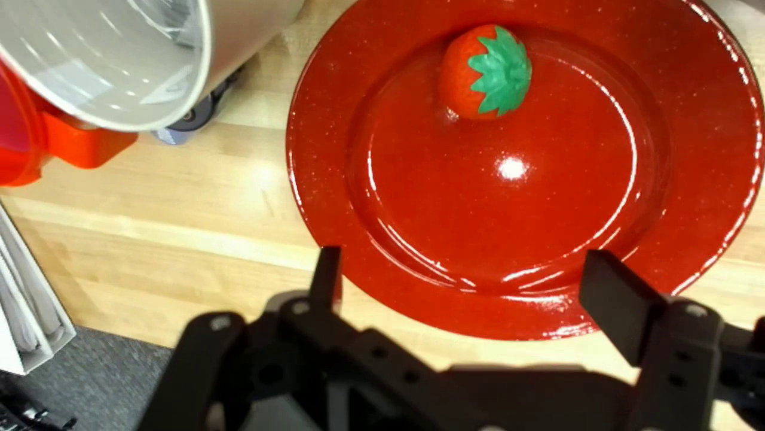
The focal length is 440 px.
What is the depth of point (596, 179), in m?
0.252
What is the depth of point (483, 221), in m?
0.283
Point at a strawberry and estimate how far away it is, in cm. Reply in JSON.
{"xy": [484, 79], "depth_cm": 19.6}
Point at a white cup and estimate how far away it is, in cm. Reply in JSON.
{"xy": [123, 58], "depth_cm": 19.3}
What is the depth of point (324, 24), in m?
0.250
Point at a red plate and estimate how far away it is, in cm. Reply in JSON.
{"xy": [466, 205], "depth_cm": 28.1}
